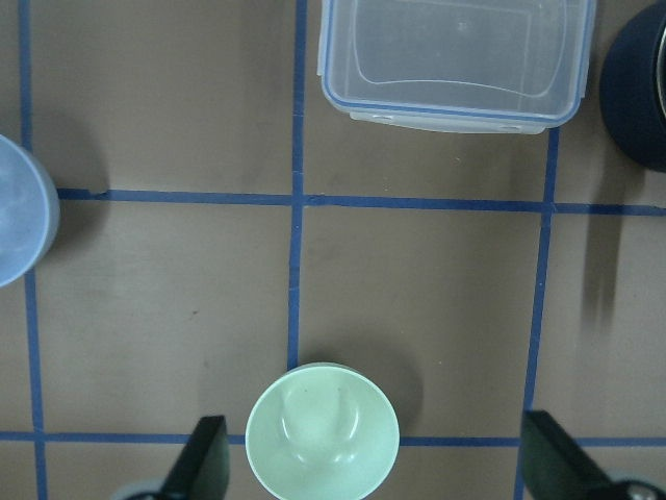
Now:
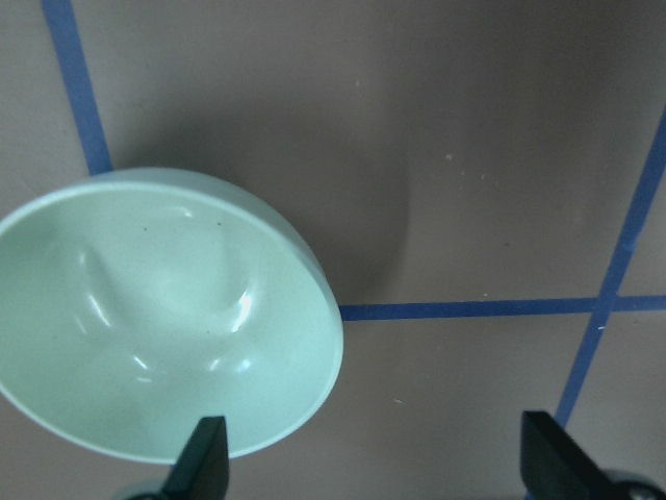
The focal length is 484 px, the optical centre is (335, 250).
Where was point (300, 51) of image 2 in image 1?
[380, 319]
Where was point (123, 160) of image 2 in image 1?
[302, 361]
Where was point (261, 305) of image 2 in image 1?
[354, 432]
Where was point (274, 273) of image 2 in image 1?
[363, 413]
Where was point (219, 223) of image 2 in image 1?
[339, 389]
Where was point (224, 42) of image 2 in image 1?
[352, 315]
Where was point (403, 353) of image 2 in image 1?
[422, 468]
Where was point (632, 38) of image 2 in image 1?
[508, 318]
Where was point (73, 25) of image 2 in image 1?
[297, 308]
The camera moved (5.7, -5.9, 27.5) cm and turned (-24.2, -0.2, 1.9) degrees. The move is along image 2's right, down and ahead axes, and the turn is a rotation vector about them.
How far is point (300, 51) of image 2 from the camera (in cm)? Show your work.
In image 1: (380, 319)
Lens distortion: small
With the camera's turn undone = (380, 319) rotated by (24.2, 0.2, -1.9) degrees = (382, 109)
Shift in x = 382 − 300 = 82 px
Pixels from centre = 382 − 335 = 47 px
Depth = (focal length × move right − pixels from centre × move ahead) ÷ shift = (484 × 5.7 − 47 × 27.5) ÷ 82 = (2758.8 − 1292.5) ÷ 82 = 1466.3 ÷ 82 = 17.9 cm
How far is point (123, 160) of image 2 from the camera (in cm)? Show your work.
In image 1: (302, 361)
Lens distortion: small
With the camera's turn undone = (302, 361) rotated by (24.2, 0.2, -1.9) degrees = (304, 154)
Shift in x = 304 − 123 = 181 px
Pixels from centre = 304 − 335 = -31 px
Depth = (focal length × move right − pixels from centre × move ahead) ÷ shift = (484 × 5.7 − (-31) × 27.5) ÷ 181 = (2758.8 − (-852.5)) ÷ 181 = 3611.3 ÷ 181 = 20.0 cm
